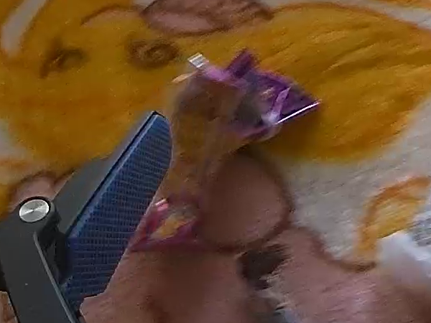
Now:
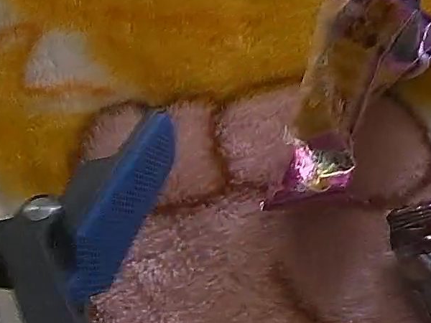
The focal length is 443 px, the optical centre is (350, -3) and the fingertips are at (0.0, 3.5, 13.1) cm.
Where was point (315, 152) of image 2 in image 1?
[172, 207]
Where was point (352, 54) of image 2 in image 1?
[195, 126]
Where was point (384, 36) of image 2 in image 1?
[225, 108]
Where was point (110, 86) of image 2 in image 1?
[26, 161]
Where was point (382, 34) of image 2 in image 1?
[223, 107]
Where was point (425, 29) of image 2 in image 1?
[280, 94]
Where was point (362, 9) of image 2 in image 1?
[199, 89]
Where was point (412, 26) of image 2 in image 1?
[253, 97]
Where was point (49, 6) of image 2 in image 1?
out of view
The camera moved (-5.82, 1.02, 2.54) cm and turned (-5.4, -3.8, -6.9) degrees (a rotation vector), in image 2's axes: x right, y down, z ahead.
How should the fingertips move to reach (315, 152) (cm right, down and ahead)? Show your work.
In image 1: (172, 207)
Lens distortion: too large to triangulate
Depth ≈ 13.1 cm
Right of the camera ≈ -1.1 cm
Down from the camera ≈ 4.8 cm
From the fingertips = (right, down, depth) − fingertips = (-1.1, 4.8, 13.1) − (0.0, 3.5, 13.1) = (-1.1, 1.3, 0.0) cm
If I closed now, would that point be between the fingertips? maybe
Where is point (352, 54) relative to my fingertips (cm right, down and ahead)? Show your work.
In image 1: (195, 126)
Lens distortion: too large to triangulate
Depth ≈ 15.2 cm
Right of the camera = (x − centre x) × depth / focal length = (352 − 350) × 15.2 / 443 = 0.1 cm
Down from the camera = (y − centre y) × depth / focal length = (54 − (-3)) × 15.2 / 443 = 2.0 cm
From the fingertips = (right, down, depth) − fingertips = (0.1, 2.0, 15.2) − (0.0, 3.5, 13.1) = (0.1, -1.5, 2.1) cm
If I closed now, would that point be between the fingertips? no
